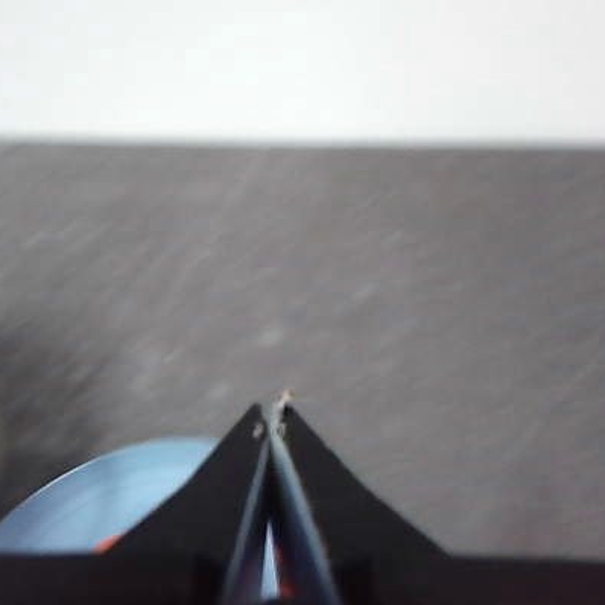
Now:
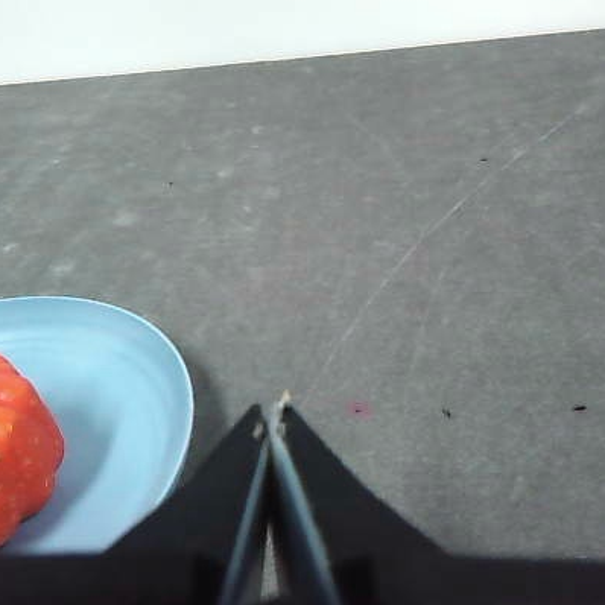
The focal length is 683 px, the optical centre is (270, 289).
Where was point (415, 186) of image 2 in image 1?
[548, 342]
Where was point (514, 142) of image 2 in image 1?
out of view
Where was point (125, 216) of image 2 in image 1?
[273, 334]
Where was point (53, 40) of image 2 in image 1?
[205, 107]
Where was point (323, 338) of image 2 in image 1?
[456, 520]
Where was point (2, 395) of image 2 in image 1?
hidden
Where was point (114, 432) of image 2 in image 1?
hidden
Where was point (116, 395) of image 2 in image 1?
hidden
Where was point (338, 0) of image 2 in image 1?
[482, 95]
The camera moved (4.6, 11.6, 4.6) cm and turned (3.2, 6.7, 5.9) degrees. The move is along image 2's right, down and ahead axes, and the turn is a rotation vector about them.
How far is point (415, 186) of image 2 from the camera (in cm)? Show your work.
Same point in image 1: (548, 342)
Lens distortion: small
Without the rotation = (548, 342) rotated by (-3.2, -6.7, -5.9) degrees = (466, 354)
Shift in y = 354 - 186 = 168 px
Pixels from centre = 354 - 289 = 65 px
Depth = (focal length * move down - pixels from centre * move ahead) / shift = (683 * 11.6 - 65 * 4.6) / 168 = (7922.8 - 299) / 168 = 7623.8 / 168 = 45.4 cm
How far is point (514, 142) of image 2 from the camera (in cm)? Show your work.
Same point in image 1: out of view, so can't triangulate
Depth: about 49.3 cm
